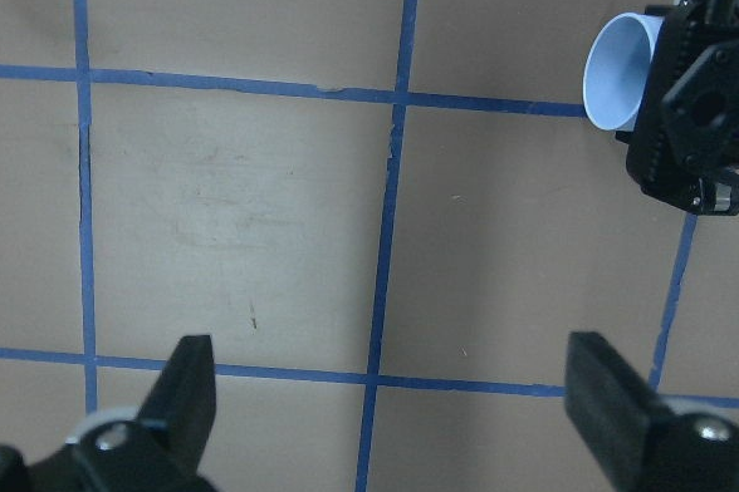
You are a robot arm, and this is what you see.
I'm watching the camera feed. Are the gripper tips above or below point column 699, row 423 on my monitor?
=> above
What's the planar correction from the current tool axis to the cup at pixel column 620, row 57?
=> right by 17.8 cm / up by 8.7 cm
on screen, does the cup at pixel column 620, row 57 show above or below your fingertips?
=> above
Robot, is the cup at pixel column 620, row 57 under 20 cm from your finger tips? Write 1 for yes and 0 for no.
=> 0
